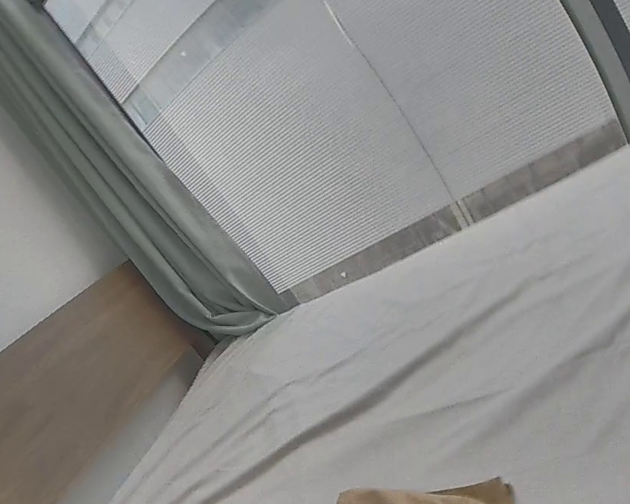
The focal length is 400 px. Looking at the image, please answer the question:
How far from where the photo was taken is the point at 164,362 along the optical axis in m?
1.26

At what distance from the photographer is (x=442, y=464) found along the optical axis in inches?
18.31

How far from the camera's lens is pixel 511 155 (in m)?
1.17

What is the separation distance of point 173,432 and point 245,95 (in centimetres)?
107.8

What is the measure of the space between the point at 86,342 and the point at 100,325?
0.282 feet

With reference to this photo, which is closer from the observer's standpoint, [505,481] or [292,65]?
[505,481]

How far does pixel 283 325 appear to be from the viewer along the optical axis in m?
1.30

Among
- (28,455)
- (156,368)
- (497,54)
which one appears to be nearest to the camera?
(28,455)

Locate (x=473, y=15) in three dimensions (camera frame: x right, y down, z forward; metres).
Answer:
(0.464, -0.678, 1.060)

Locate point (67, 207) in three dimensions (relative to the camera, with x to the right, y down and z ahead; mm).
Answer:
(-900, -190, 1301)

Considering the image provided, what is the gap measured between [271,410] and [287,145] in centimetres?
85.8

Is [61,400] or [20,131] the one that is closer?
[61,400]

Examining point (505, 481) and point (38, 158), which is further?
point (38, 158)

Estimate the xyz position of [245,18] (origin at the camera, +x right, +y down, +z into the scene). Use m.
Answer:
(-0.199, -0.754, 1.199)

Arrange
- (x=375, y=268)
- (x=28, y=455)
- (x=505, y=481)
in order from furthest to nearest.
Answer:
(x=375, y=268), (x=28, y=455), (x=505, y=481)

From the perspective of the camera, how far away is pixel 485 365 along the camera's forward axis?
1.938ft

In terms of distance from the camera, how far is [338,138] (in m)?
1.27

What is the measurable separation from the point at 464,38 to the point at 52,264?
144.3cm

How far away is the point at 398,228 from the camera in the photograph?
4.351ft

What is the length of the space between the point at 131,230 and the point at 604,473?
4.525 ft

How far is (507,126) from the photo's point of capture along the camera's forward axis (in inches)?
45.04

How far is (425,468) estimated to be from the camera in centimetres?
47.3

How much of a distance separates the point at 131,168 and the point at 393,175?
0.85 meters
